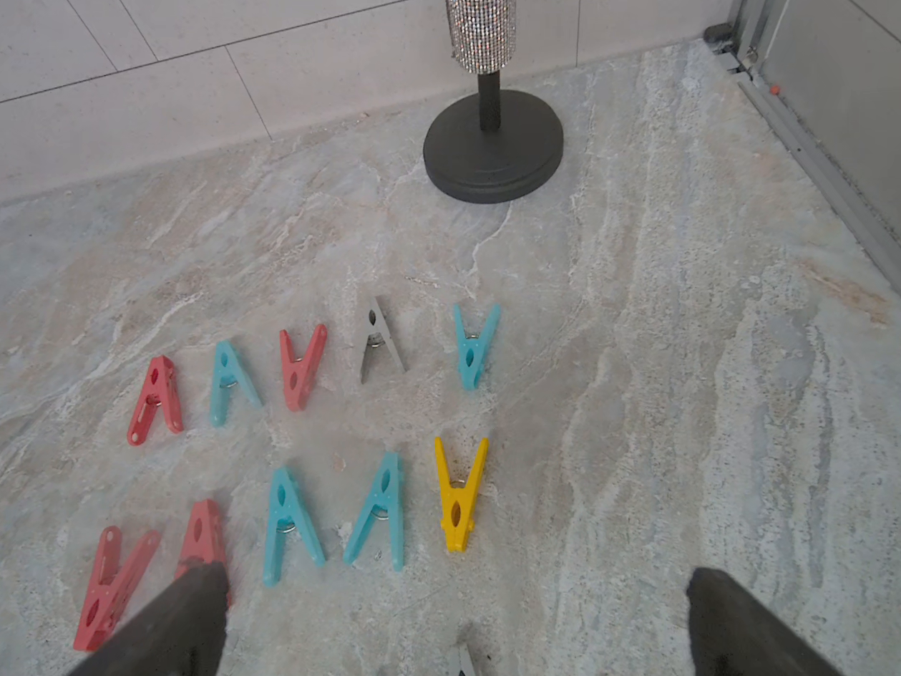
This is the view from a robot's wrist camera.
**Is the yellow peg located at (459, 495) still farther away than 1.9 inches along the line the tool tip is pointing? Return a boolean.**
true

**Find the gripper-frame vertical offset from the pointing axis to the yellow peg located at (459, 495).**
down by 4.0 inches

